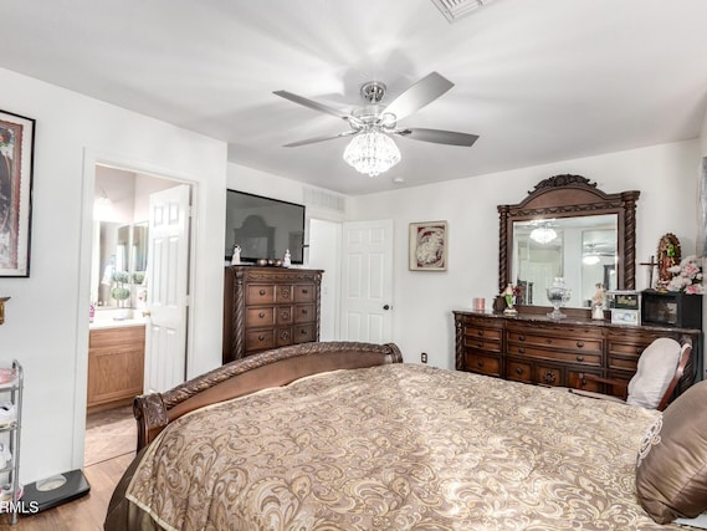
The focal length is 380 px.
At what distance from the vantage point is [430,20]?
1765 millimetres

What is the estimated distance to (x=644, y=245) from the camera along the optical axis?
346 cm

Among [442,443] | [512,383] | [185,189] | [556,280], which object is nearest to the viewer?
[442,443]

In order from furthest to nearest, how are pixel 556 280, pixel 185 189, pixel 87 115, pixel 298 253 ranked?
pixel 298 253, pixel 556 280, pixel 185 189, pixel 87 115

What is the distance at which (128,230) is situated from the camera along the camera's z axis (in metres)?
4.36

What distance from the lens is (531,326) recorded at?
141 inches

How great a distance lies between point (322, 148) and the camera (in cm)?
353

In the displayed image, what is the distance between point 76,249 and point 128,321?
168 cm

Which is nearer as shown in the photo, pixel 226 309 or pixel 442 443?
pixel 442 443

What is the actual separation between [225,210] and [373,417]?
260cm

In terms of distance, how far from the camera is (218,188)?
3367mm

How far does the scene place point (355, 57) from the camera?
2045 mm

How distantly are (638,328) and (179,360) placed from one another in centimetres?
373

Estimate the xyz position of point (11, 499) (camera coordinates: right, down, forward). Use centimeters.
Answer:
(-186, 127, 207)

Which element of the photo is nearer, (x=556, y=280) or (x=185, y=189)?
(x=185, y=189)

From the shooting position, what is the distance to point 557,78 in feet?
7.45

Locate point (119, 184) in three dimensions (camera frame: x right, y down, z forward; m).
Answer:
(-2.66, -0.92, 4.34)

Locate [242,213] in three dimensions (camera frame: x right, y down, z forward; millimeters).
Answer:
(-1182, -558, 4084)

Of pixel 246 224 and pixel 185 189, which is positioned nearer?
pixel 185 189

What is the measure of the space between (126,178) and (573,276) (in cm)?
492

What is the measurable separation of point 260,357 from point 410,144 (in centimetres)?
232

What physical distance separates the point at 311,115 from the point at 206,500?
8.02 ft

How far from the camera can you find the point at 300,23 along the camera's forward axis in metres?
1.80
